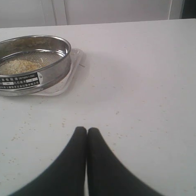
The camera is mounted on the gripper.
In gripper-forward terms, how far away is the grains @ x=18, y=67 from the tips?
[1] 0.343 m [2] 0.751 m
1
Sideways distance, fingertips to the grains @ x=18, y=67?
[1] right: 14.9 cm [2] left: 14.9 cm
2
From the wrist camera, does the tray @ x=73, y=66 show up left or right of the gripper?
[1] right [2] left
2
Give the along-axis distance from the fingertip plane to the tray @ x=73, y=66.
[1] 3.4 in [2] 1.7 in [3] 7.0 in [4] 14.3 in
4
